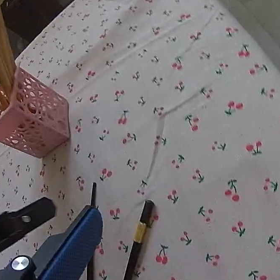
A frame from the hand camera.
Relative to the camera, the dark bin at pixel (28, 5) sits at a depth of 83.5 cm.
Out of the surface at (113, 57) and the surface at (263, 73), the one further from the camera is the surface at (113, 57).
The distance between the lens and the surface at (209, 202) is 20.9 cm.
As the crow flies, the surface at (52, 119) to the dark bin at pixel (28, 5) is 77.3 cm.
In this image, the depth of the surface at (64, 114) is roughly 34.8 cm.
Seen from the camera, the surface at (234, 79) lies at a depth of 23.4 cm.
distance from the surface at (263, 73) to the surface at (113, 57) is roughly 20.5 cm
